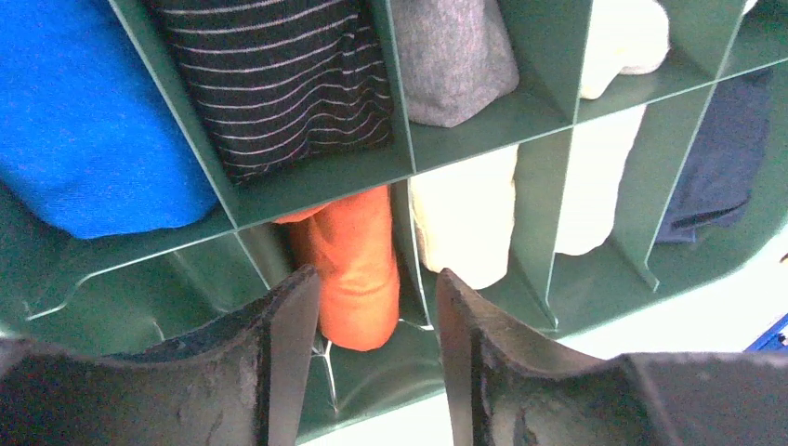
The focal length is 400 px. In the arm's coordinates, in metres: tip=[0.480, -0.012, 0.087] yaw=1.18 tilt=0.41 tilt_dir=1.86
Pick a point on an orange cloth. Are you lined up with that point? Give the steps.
Orange cloth: pixel (340, 231)
Going straight down, the gripper lands at: (365, 246)
Gap right in the image ≈ -0.009 m
Gap up in the image ≈ 0.009 m
Image right, in the arm's axes = (cos(yaw), sin(yaw)) = (cos(1.18), sin(1.18)) = (0.381, 0.925)
Image up, in the arm's axes = (-sin(yaw), cos(yaw)) = (-0.925, 0.381)
Move = gap right × image right + gap up × image up = -0.009 × (0.381, 0.925) + 0.009 × (-0.925, 0.381) = (-0.012, -0.005) m
Goal = tip + move = (0.480, -0.012) + (-0.012, -0.005) = (0.468, -0.017) m
Distance to move = √((-0.012)² + (-0.005)²) = 0.013 m
Lined up (within 0.02 m)? 0.013 < 0.02, so yes
